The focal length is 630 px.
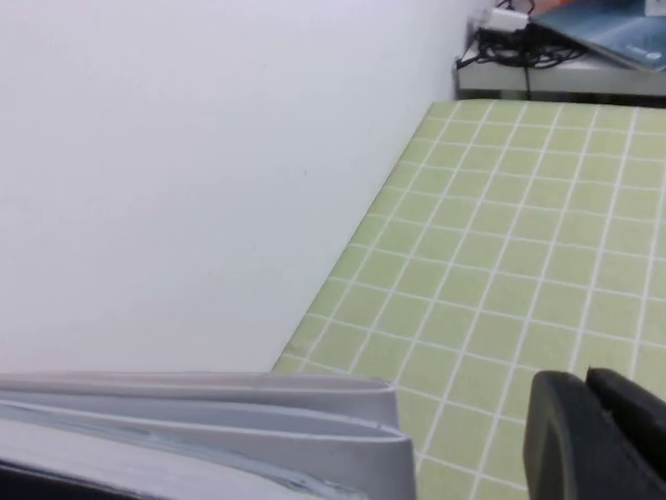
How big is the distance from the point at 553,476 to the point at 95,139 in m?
0.313

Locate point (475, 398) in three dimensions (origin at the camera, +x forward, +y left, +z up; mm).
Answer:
(509, -112, -114)

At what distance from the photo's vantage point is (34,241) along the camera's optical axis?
31.8 cm

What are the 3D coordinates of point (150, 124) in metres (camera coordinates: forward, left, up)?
(0.381, 0.110, 0.079)

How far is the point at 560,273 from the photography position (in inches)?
23.46

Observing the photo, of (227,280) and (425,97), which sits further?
(425,97)

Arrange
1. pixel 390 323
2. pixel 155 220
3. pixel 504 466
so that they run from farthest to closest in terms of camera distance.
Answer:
pixel 390 323
pixel 504 466
pixel 155 220

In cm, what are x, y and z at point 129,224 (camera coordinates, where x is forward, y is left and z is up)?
(37.5, 12.1, 1.9)

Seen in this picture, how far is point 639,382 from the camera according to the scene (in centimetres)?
49.1

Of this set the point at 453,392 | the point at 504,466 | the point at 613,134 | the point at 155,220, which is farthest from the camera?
the point at 613,134

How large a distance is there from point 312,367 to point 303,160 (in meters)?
0.181

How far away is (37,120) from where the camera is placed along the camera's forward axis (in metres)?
0.309

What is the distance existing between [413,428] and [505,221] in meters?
0.268

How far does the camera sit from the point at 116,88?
352 mm

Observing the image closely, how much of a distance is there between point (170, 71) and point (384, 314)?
30.8 cm

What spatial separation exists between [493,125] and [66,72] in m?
0.600

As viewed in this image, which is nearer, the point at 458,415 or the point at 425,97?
the point at 458,415

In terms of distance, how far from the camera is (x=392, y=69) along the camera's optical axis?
2.203 ft

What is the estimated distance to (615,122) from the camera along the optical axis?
77.0cm

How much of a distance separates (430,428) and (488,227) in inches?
9.91

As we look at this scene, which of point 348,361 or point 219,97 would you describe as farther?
point 348,361

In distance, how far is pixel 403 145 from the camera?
75.4cm

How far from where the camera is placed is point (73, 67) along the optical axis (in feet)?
1.057
